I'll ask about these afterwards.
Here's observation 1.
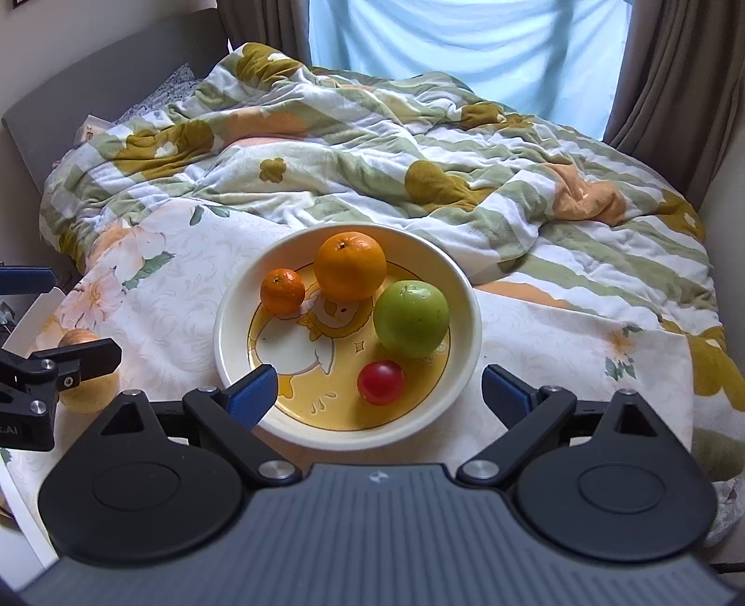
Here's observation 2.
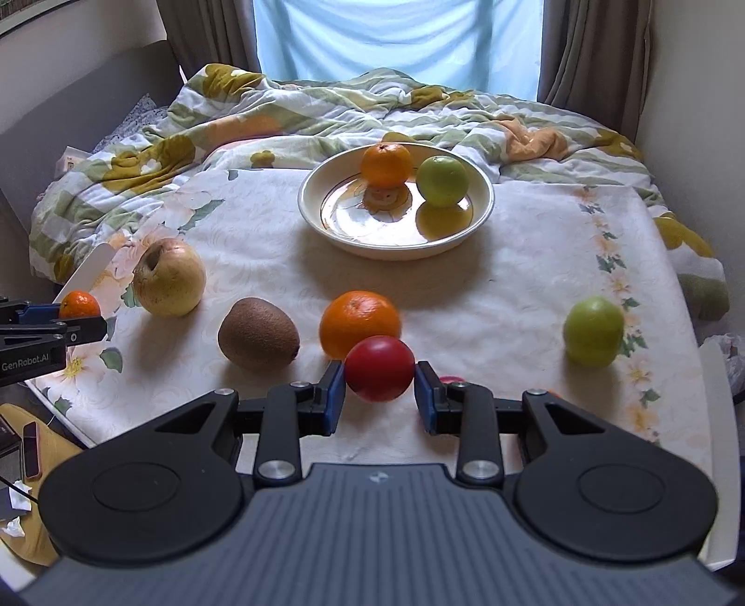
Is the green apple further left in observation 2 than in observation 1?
no
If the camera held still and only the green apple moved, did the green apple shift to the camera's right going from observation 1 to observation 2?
yes
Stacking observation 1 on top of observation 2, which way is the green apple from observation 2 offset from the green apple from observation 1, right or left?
right
